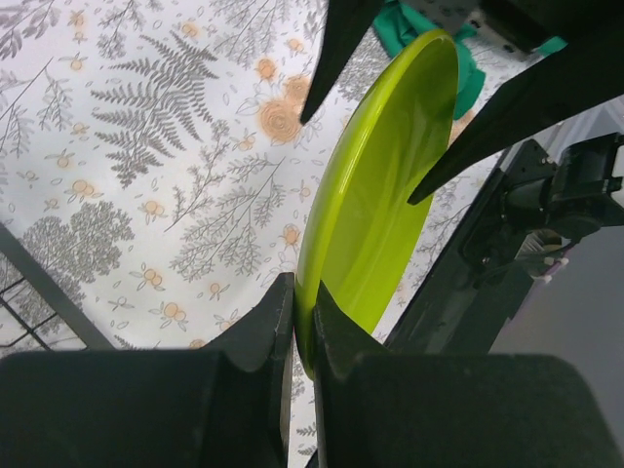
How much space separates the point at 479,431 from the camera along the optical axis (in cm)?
2.9

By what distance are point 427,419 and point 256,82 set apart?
40.2 cm

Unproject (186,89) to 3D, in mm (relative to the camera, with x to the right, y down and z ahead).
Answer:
(-113, -142, 364)

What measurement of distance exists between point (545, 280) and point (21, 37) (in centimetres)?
62.6

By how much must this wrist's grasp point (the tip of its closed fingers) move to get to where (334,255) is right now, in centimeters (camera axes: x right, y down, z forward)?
(1.6, -0.9, 2.8)

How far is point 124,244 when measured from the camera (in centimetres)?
33.4

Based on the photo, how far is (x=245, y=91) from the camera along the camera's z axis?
0.384 meters

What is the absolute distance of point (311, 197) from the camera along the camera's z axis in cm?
39.7

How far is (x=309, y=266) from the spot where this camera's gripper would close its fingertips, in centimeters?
3.9

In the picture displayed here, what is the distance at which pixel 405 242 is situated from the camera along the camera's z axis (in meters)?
0.224

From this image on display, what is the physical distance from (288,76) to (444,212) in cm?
23.6

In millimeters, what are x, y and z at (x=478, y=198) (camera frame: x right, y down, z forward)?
(216, -49, 473)

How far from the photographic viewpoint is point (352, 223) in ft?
0.602

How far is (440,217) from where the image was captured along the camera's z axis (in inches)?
17.72

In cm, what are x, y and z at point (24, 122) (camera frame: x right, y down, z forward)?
(-23.4, -9.6, 31.6)

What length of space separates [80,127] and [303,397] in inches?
12.73

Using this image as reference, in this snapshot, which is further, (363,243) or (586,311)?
(586,311)

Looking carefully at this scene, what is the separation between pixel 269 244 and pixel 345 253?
0.199 meters

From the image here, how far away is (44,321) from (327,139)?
31.0 cm

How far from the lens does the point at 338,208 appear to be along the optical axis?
0.353 ft

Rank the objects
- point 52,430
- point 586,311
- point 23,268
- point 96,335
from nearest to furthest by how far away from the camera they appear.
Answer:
point 52,430, point 23,268, point 96,335, point 586,311

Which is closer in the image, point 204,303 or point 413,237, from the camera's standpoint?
point 413,237

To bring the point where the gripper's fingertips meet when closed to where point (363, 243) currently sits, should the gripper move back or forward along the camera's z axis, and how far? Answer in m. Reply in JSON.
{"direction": "forward", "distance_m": 0.050}

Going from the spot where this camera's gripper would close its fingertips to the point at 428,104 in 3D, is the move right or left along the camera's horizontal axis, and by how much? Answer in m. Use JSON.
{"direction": "right", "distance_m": 0.062}

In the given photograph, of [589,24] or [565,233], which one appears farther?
[565,233]

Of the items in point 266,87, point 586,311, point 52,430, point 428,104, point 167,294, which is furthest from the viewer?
point 586,311

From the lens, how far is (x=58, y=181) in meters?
0.321
